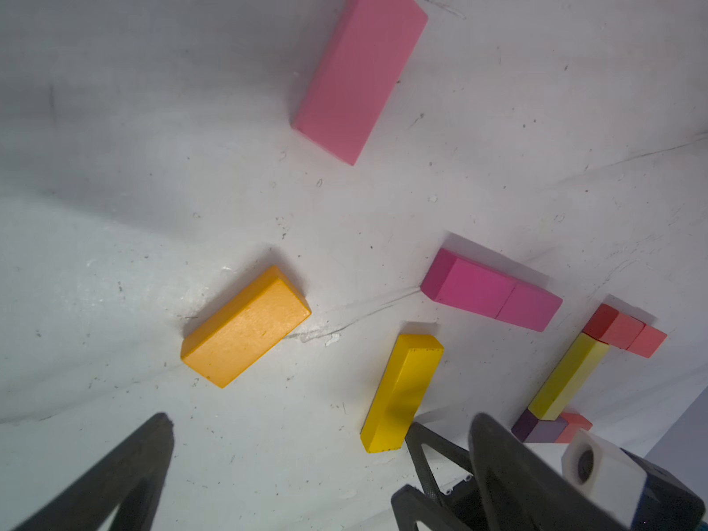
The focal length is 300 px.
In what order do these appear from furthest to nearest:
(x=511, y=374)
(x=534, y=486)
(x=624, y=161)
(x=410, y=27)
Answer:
(x=511, y=374) > (x=624, y=161) > (x=410, y=27) > (x=534, y=486)

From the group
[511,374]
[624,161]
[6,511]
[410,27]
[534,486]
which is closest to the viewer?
[534,486]

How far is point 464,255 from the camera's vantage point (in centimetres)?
19.9

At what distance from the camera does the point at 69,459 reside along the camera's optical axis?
145 mm

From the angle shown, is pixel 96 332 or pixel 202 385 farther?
pixel 202 385

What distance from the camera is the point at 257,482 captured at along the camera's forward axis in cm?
20.9

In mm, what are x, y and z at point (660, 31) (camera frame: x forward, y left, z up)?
(188, -175, 127)

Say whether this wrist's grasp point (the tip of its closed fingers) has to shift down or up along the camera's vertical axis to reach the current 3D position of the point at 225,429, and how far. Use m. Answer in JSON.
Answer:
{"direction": "down", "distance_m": 0.045}

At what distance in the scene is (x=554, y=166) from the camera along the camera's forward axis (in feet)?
0.651

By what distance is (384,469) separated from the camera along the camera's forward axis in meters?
0.267

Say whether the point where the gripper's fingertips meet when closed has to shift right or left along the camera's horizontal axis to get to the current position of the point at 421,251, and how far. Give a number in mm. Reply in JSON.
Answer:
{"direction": "right", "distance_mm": 49}

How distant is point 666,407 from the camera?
503 millimetres

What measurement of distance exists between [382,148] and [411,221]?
0.140 ft

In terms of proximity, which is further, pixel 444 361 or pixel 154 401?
pixel 444 361

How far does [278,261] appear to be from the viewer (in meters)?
0.149

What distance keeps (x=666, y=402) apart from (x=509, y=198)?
1.729 ft

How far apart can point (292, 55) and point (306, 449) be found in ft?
0.744

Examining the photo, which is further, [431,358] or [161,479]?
[431,358]

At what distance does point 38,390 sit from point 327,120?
175mm

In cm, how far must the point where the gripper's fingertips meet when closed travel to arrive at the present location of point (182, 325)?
9.1

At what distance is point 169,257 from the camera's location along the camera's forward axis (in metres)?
0.126

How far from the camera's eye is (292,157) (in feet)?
0.431

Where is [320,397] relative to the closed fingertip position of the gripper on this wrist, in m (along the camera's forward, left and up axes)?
(0.103, 0.014, -0.033)

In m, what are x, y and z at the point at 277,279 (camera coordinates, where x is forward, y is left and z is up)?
(0.137, 0.036, -0.006)

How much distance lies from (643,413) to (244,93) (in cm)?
63.9

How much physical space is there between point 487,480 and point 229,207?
131 mm

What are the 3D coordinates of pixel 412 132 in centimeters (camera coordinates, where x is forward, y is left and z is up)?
(15.0, -2.8, 6.2)
